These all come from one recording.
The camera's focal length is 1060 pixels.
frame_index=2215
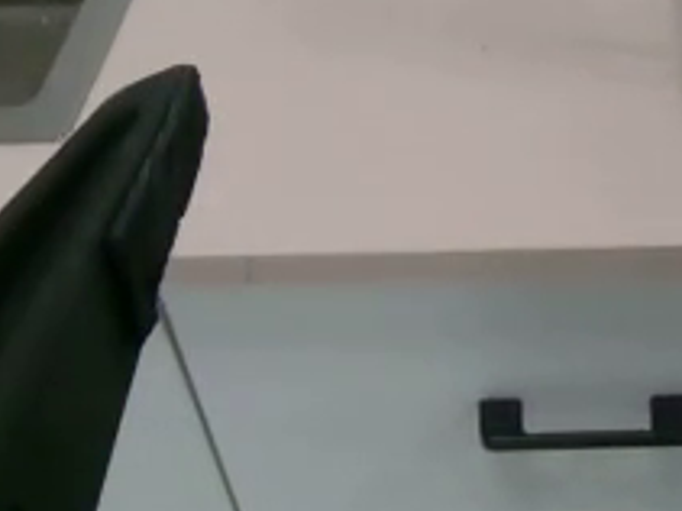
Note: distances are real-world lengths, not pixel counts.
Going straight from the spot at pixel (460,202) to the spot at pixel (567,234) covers 4.4cm.
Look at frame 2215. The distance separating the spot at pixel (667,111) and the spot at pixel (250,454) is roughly 25.5cm.
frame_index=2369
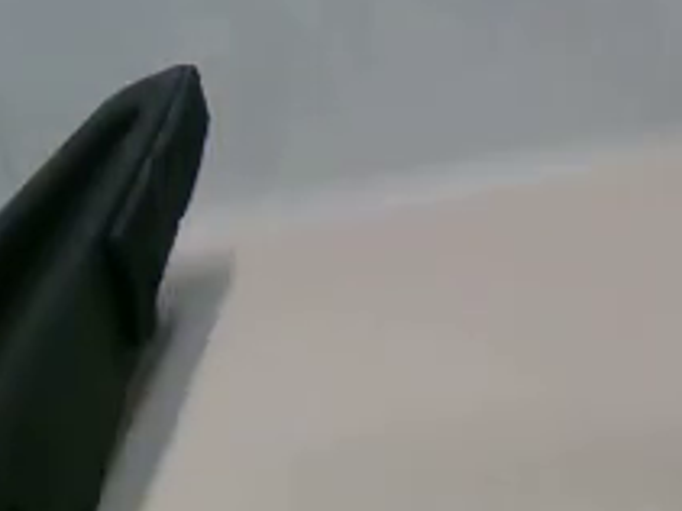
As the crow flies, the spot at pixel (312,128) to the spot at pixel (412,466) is 32.6cm.
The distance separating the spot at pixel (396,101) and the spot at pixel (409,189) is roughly 7.0cm.
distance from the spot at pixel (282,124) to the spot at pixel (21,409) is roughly 72.4cm
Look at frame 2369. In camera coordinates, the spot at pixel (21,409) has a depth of 9.0cm.
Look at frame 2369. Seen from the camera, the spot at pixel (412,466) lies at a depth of 55.7cm.
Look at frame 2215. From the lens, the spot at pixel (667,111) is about 42.9cm away.
